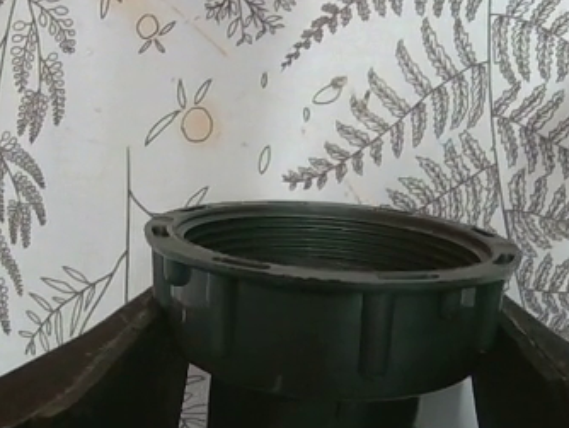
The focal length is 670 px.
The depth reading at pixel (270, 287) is 99 mm.
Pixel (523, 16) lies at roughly 156 mm from the camera.
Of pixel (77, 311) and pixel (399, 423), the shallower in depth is pixel (399, 423).
